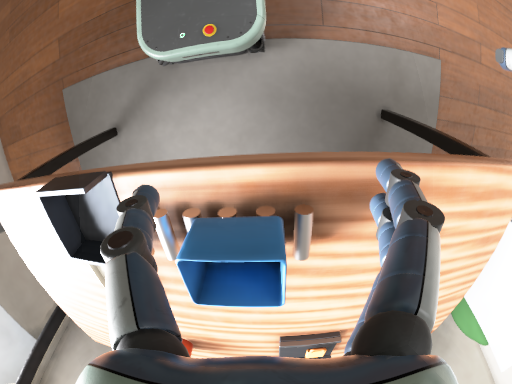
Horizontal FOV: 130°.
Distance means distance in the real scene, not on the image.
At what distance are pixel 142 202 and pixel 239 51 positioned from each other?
0.823 m

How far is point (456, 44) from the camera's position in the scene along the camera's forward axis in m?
0.715

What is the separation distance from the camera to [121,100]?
975 millimetres

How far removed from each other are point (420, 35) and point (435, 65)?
7.05 inches

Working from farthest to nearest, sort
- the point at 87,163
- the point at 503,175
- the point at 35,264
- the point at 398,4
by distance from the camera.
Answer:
the point at 87,163, the point at 398,4, the point at 35,264, the point at 503,175

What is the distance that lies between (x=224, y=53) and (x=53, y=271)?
3.194 feet

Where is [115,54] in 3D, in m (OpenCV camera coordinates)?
(-0.736, -0.720, 0.866)

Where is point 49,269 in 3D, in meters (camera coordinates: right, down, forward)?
(-0.672, 0.252, 0.484)

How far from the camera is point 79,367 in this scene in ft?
4.196

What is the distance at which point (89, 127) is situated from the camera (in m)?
1.043

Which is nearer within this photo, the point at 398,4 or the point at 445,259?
the point at 445,259

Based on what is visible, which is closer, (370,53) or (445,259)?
(445,259)

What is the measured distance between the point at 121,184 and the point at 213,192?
156 millimetres

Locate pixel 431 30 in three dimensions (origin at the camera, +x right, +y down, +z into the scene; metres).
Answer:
(0.932, -0.858, 0.714)

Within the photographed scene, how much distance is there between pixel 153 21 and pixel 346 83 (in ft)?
2.826

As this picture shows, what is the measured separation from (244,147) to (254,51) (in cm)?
46.6

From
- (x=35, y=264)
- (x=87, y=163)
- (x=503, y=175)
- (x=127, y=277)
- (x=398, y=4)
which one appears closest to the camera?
(x=127, y=277)

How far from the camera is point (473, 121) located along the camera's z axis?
915 millimetres

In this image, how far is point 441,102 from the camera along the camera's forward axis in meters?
0.901

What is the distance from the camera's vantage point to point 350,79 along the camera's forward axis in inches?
35.40

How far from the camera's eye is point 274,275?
1.000 ft

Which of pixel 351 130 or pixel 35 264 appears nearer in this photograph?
pixel 35 264

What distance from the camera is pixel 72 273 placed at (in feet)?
1.532
